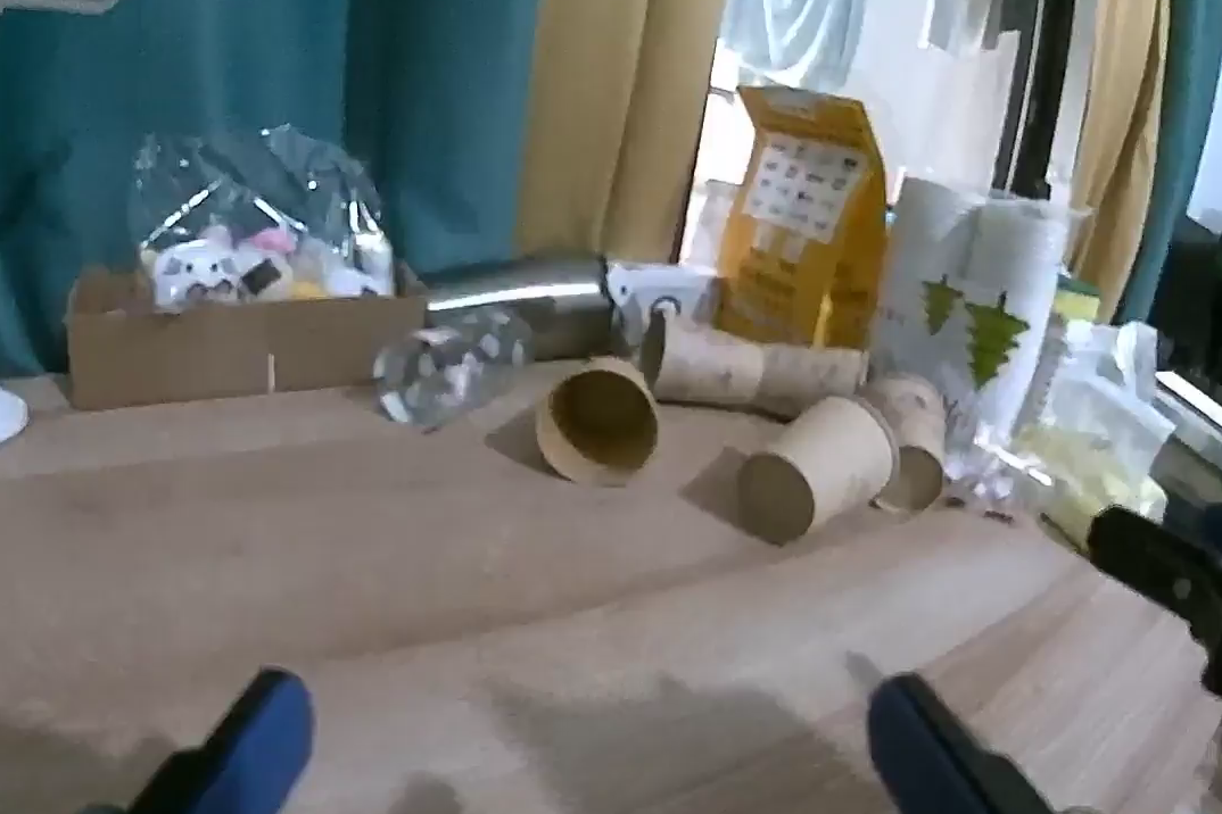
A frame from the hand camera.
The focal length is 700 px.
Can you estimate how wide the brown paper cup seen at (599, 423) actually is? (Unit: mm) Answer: About 74 mm
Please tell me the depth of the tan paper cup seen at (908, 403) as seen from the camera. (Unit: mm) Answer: About 430 mm
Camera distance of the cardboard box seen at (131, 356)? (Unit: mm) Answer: About 383 mm
